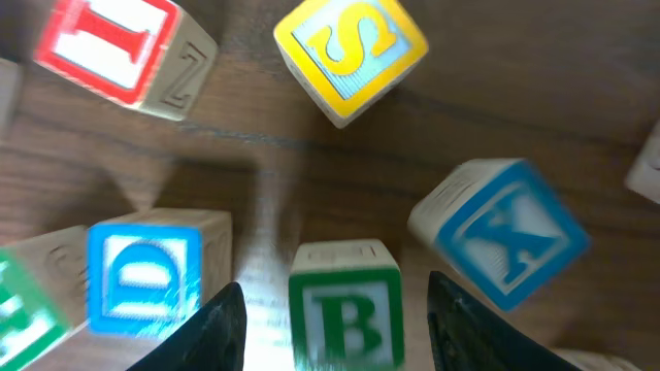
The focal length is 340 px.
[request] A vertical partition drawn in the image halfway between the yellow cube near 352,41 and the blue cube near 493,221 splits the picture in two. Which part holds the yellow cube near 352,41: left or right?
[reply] Left.
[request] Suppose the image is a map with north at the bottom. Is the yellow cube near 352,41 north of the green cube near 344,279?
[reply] No.
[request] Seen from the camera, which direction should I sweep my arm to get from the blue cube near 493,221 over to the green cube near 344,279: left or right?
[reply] Left.
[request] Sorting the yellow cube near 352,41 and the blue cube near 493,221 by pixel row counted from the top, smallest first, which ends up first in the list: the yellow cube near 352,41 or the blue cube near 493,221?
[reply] The yellow cube.
